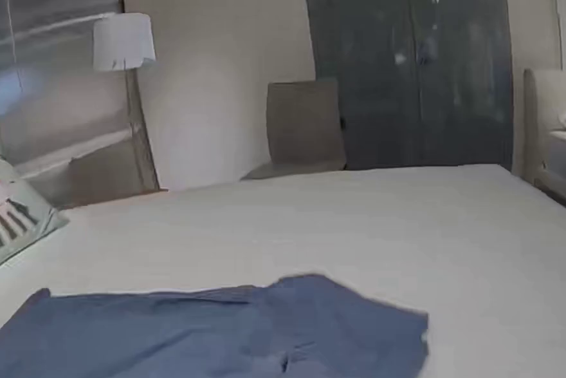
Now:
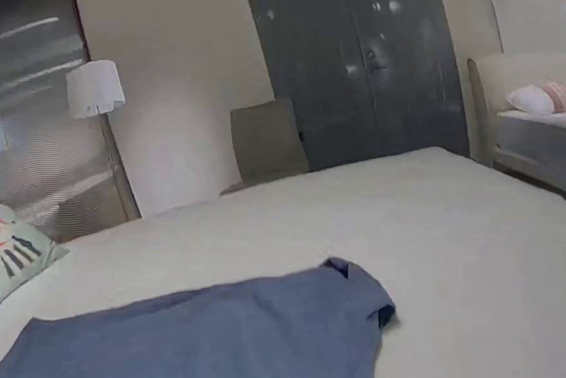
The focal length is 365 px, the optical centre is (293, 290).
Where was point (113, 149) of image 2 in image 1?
[137, 108]
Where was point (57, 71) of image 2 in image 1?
[86, 21]
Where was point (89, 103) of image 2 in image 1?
[115, 57]
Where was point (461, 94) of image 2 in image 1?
[512, 104]
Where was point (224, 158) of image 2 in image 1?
[256, 134]
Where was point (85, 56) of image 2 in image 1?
[119, 9]
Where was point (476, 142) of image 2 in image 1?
[521, 156]
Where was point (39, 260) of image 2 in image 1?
[34, 229]
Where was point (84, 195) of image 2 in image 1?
[99, 153]
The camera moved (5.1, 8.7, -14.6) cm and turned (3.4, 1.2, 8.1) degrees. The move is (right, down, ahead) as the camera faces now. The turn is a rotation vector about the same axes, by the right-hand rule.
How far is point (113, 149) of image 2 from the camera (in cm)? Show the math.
Match in image 1: (137, 108)
Lens distortion: too large to triangulate
Estimated depth ≈ 259.5 cm
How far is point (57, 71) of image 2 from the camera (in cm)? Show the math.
Match in image 1: (86, 21)
Lens distortion: too large to triangulate
Estimated depth ≈ 197.3 cm
